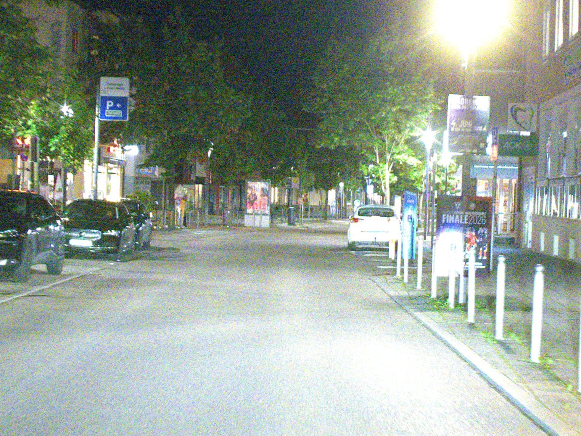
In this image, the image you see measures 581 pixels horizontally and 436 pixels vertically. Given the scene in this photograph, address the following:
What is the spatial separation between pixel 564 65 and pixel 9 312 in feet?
84.6

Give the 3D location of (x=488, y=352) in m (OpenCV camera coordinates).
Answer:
(2.02, 1.36, 13.32)

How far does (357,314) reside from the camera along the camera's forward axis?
59.4 feet

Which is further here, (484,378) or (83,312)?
(83,312)

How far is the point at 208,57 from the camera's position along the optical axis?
187 feet

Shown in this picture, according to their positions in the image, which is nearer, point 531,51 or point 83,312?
point 83,312

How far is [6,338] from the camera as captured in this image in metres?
13.9

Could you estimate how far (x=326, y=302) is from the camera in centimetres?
2030

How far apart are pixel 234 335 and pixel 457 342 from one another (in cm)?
253

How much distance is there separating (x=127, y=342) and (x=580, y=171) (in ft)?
77.6

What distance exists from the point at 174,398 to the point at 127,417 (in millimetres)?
980

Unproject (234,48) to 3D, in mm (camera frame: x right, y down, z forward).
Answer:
(-2529, -7657, 59480)

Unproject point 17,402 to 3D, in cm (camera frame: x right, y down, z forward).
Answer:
(-198, 133, 950)

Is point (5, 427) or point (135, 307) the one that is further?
point (135, 307)

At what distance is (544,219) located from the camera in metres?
42.1

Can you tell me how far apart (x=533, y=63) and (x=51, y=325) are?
3842cm

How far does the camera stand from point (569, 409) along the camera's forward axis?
9692mm

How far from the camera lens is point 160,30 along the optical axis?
191 ft

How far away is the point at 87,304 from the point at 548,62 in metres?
27.1

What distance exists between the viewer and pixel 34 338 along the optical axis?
1397cm

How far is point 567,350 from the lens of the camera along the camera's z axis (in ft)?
44.6

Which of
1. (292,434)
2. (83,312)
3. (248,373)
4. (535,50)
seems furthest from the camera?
(535,50)

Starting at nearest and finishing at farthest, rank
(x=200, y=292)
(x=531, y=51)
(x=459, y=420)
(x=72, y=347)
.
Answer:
1. (x=459, y=420)
2. (x=72, y=347)
3. (x=200, y=292)
4. (x=531, y=51)
